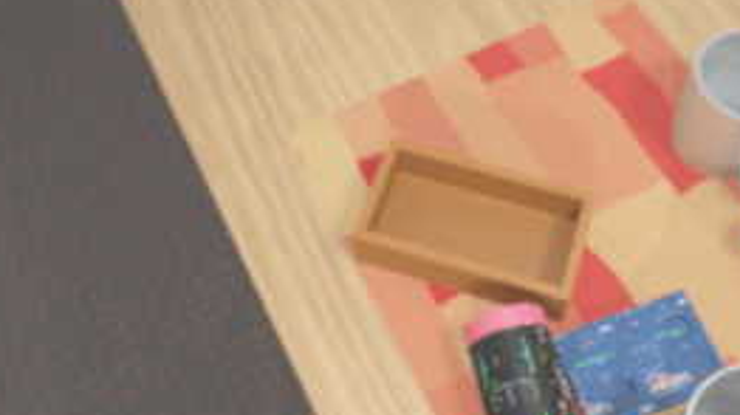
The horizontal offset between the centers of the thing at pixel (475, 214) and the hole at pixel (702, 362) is 7.9 in.
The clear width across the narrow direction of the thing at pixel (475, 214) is 3.1 in.
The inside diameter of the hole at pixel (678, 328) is 0.8 in.
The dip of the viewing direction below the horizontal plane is 62 degrees.
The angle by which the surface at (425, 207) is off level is 0 degrees.
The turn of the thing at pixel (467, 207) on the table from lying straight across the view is 20 degrees.
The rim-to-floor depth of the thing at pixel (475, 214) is 1.5 in.
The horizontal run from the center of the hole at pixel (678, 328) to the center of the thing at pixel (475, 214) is 6.9 in.
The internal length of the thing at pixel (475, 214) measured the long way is 6.1 in.
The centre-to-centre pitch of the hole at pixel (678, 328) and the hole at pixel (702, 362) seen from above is 1.2 in.
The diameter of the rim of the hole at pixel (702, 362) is 0.7 in.
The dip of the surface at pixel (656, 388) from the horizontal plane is 1 degree.
